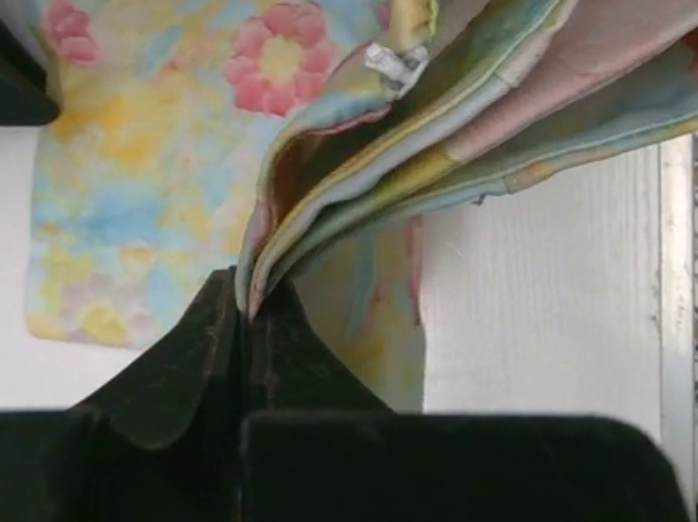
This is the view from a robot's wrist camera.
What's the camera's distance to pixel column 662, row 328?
~313 millimeters.
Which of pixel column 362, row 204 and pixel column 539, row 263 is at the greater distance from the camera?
Pixel column 539, row 263.
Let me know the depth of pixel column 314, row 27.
~283 millimeters.
